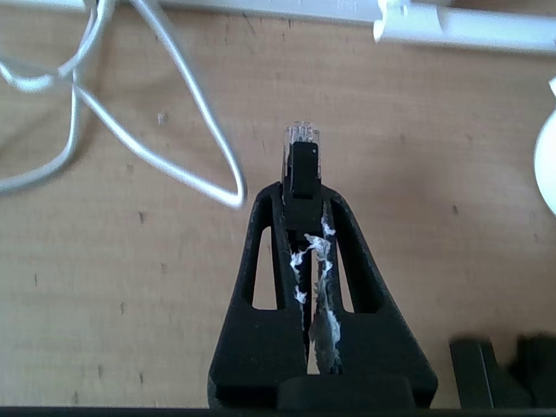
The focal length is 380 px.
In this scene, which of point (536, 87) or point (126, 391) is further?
point (536, 87)

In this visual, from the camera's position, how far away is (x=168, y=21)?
0.556 feet

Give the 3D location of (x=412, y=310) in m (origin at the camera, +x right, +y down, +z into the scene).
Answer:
(0.050, 0.038, 0.141)

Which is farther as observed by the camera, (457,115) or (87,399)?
(457,115)

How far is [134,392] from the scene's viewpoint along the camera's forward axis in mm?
126

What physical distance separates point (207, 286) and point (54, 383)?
60mm

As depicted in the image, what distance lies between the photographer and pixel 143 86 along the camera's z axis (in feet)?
0.520

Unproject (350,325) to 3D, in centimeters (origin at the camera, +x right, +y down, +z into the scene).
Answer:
(1.5, 2.4, 7.9)

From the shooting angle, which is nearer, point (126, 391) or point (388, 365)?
point (388, 365)

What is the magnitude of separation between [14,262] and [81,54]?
0.089 m

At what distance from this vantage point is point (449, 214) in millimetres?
152

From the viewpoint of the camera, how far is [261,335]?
3.00 inches

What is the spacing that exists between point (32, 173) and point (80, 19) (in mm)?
75

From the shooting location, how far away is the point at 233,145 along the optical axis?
0.155 metres

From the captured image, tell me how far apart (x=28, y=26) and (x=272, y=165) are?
0.124 metres

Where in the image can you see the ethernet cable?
(302, 165)

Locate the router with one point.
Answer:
[266, 6]

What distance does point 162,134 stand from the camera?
0.502 ft

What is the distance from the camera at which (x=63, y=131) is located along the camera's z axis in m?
0.149
